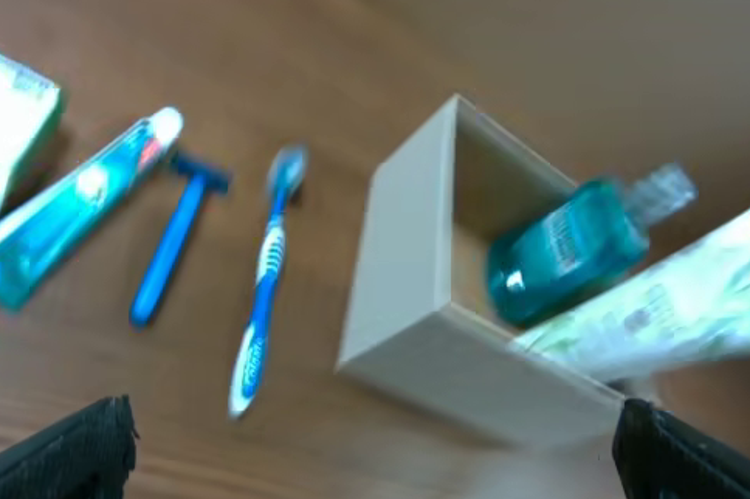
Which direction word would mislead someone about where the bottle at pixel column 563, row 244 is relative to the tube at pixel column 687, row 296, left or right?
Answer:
right
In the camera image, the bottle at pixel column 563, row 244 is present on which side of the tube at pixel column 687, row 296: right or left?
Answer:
left
